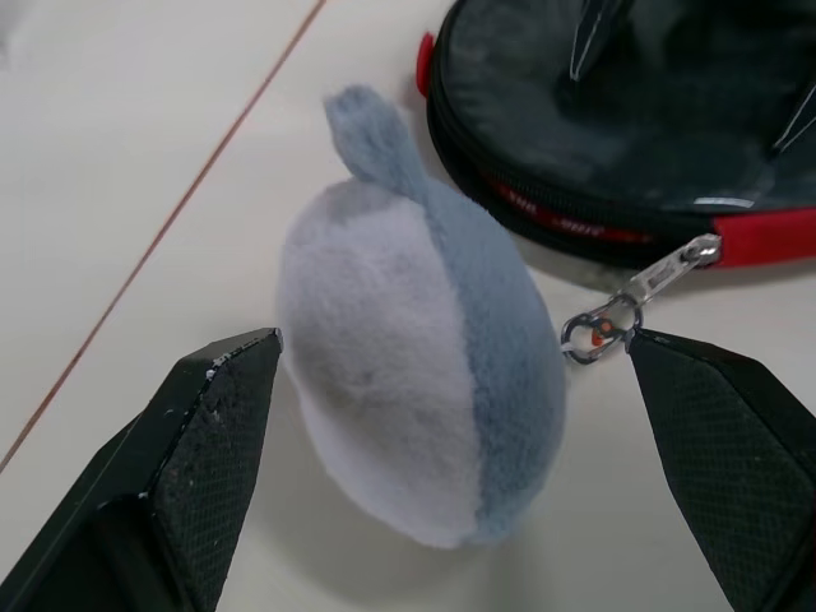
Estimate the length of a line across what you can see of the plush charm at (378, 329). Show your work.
Real span ≈ 5.4 cm
Opposite edges: (285, 365), (529, 274)
Apparent span = √((529 - 285)² + (365 - 274)²) = 260 px
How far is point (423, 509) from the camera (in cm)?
10.0
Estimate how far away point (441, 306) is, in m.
0.089
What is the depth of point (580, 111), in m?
0.184
